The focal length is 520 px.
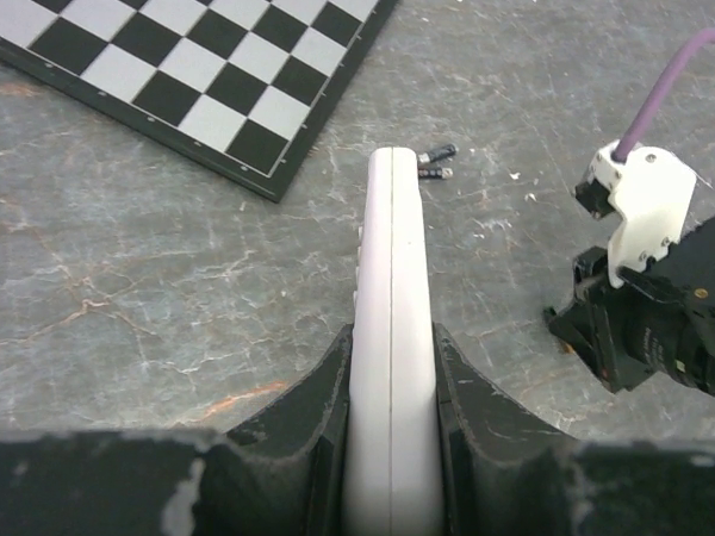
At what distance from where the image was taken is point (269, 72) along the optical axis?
40.8 cm

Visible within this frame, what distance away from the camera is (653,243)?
0.955ft

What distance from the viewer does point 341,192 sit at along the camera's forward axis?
0.414m

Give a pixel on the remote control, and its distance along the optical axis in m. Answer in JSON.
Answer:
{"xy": [392, 245], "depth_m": 0.127}

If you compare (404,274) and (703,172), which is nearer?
(404,274)

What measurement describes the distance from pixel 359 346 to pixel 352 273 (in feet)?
0.950

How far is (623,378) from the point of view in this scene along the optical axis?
32.2 cm

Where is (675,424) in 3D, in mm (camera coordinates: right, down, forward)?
(278, 137, 425)

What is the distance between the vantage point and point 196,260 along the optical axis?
36.8 cm

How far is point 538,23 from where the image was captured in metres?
0.539

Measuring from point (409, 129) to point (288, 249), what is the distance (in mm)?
157

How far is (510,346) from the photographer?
409mm

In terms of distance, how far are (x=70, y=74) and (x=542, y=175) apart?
1.270 ft

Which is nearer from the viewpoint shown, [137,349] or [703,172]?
[137,349]

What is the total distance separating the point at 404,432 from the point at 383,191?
8.0 cm

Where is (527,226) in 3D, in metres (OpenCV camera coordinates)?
(0.153, -0.037, 0.450)

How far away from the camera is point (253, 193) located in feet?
1.292

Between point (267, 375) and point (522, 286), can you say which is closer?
point (267, 375)
